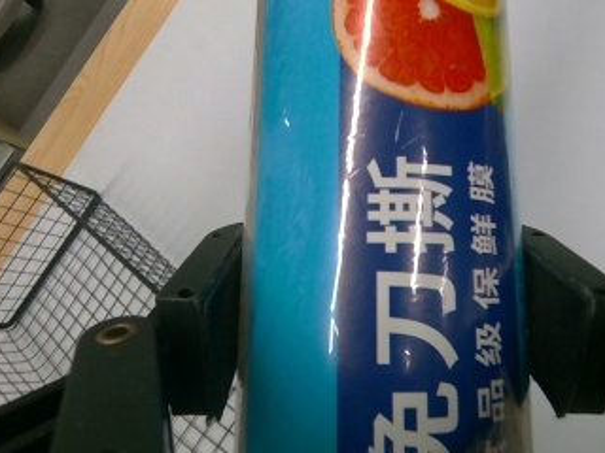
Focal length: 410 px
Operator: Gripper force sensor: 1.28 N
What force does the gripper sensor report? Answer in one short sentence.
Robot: The gripper force sensor reports 1.28 N.
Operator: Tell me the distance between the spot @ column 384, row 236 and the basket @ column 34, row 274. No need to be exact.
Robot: About 408 mm, straight-line.
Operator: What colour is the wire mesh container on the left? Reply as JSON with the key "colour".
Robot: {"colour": "black"}
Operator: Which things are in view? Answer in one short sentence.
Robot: A packaged roll of cling film, a wire mesh basket and the gripper's two dark jaws are in view on a table.
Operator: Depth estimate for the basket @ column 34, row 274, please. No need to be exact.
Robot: It's 382 mm away.
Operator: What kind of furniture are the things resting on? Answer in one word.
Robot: Table
